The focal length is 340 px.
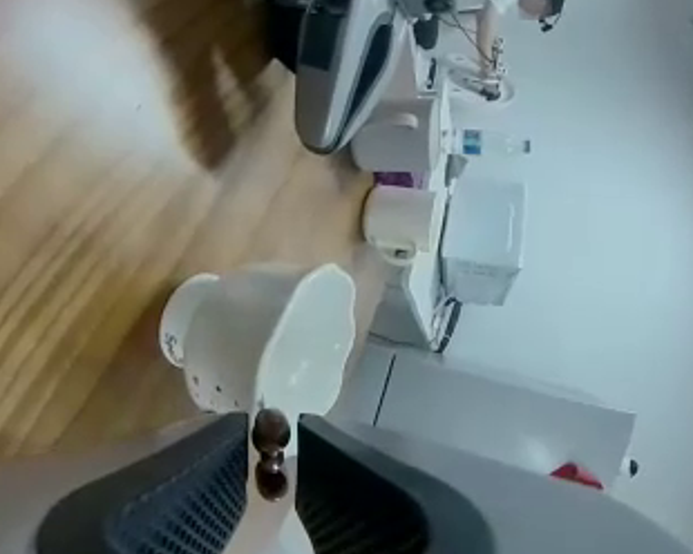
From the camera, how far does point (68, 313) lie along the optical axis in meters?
0.12

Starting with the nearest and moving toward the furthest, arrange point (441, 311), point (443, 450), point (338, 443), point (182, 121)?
point (338, 443) < point (182, 121) < point (443, 450) < point (441, 311)

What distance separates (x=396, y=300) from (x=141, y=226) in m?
1.43

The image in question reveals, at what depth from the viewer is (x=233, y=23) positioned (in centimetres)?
17.9

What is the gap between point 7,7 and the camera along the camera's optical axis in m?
0.07

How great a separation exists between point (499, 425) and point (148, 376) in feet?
3.71

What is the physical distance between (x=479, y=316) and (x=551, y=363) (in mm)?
406

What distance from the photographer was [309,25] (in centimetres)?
15.3

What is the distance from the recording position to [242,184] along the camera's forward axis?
222mm

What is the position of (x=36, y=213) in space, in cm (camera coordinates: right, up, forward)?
(-12.6, 2.6, 10.2)

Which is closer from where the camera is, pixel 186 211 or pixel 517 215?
pixel 186 211

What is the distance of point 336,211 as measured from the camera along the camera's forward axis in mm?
374

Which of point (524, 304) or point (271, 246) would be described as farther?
point (524, 304)

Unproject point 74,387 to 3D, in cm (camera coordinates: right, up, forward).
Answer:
(-13.2, -5.8, 13.0)

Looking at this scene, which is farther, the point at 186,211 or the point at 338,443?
the point at 186,211

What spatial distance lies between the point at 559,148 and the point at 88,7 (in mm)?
2280

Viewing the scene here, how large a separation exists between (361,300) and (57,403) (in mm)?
426

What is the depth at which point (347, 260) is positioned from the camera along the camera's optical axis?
0.43m

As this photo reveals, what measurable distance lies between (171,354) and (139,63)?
0.536ft

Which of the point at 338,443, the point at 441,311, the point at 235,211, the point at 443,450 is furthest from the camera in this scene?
the point at 441,311

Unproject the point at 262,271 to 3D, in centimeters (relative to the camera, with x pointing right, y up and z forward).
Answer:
(-4.2, 0.3, 16.5)

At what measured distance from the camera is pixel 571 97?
1875mm

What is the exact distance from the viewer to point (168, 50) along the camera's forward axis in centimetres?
14.2
